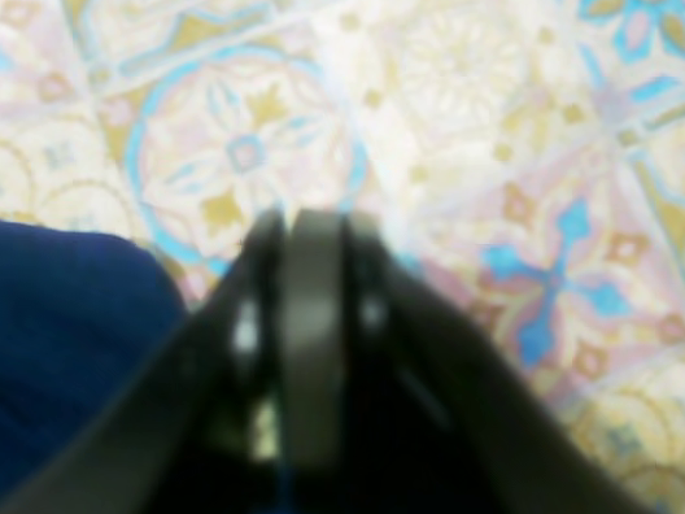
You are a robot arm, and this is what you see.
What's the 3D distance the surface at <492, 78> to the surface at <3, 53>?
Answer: 183 mm
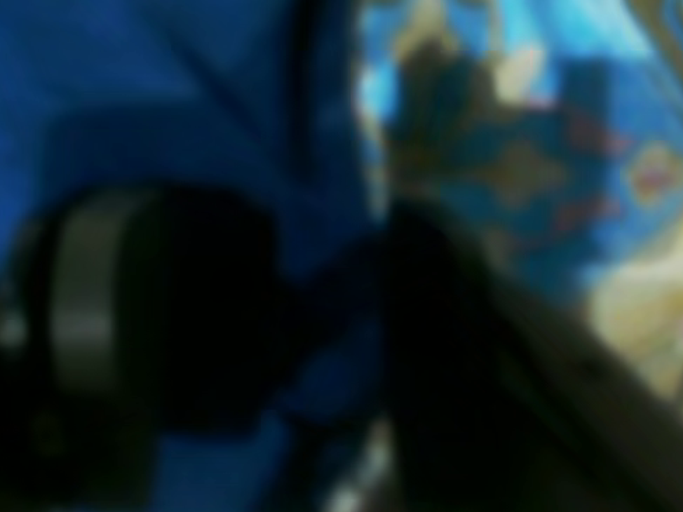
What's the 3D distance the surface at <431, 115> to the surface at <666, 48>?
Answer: 47 mm
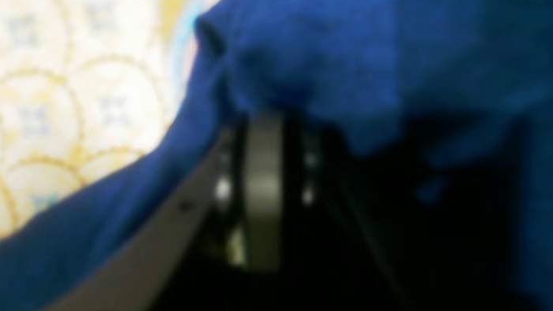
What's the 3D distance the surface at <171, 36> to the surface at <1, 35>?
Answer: 58 mm
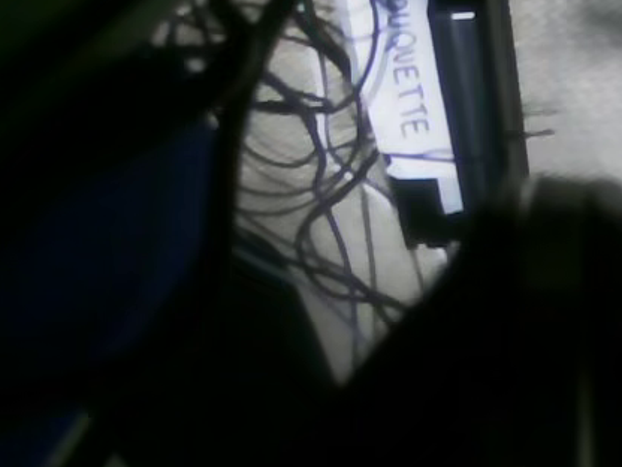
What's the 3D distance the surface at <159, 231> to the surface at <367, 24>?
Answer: 442 mm
